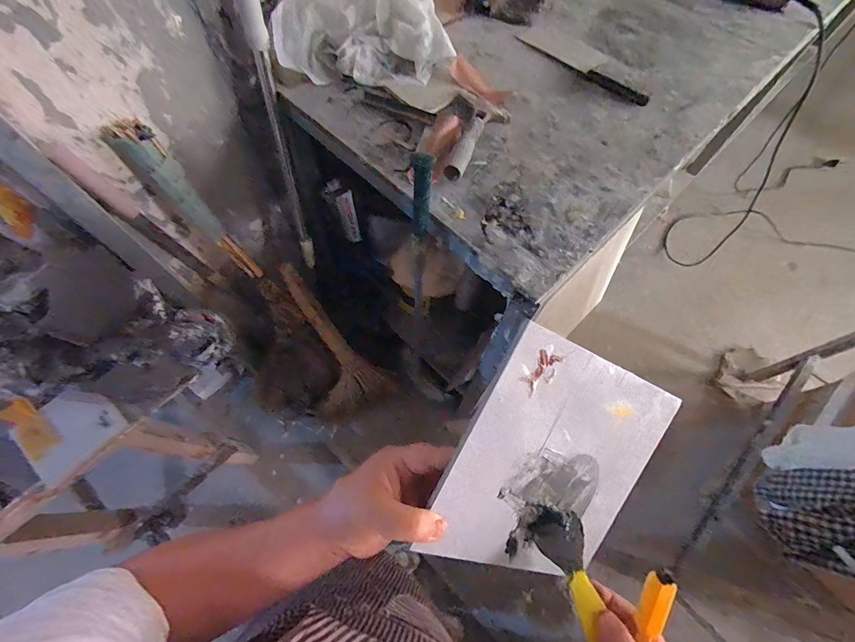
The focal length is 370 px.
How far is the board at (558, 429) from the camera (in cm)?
32.1
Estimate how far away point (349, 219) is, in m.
0.910
